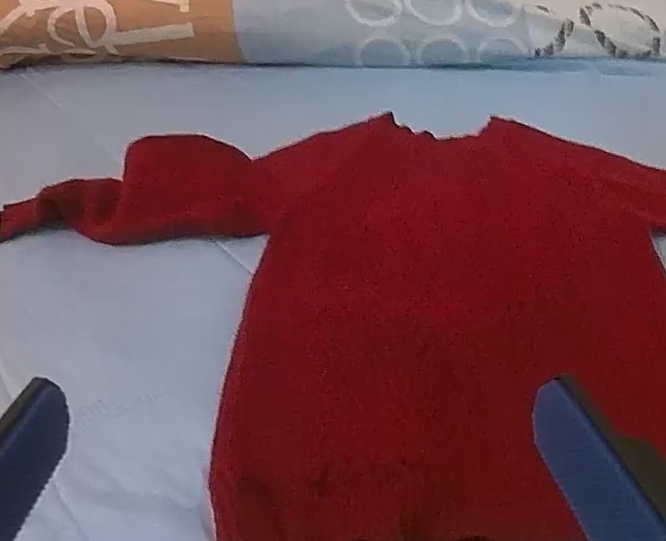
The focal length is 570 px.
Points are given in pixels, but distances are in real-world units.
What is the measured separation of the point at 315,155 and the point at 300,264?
205 millimetres

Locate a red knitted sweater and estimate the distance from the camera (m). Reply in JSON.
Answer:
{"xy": [445, 308], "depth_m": 0.465}

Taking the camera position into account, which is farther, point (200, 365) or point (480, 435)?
point (200, 365)

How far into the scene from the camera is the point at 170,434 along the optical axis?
38.6cm

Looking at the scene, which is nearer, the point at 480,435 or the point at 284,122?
the point at 480,435

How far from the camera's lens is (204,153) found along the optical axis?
0.606 meters

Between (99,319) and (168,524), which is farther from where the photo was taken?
(99,319)

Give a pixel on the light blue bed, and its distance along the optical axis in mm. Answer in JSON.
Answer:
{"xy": [22, 345], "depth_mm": 441}

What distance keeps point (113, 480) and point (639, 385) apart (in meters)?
0.393

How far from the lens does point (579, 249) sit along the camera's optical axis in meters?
0.517

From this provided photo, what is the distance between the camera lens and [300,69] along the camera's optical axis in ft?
2.930

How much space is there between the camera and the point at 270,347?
434mm

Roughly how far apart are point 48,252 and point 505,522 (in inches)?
19.42

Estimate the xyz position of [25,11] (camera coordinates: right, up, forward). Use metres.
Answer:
(-0.582, 0.481, 0.879)

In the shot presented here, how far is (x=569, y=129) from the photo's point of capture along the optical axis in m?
0.730

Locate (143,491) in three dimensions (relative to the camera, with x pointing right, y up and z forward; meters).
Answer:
(-0.125, -0.152, 0.349)

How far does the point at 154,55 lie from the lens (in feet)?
2.989

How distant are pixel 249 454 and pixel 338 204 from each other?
30.6cm

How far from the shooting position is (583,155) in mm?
656
